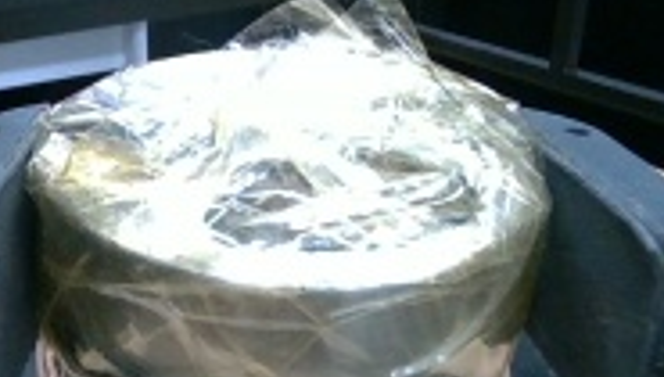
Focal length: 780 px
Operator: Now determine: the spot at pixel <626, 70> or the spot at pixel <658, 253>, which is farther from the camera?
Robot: The spot at pixel <626, 70>, by depth.
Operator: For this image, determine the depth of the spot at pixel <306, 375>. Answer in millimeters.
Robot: Around 71 millimeters.
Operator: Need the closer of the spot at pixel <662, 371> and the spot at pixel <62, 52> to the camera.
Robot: The spot at pixel <662, 371>.
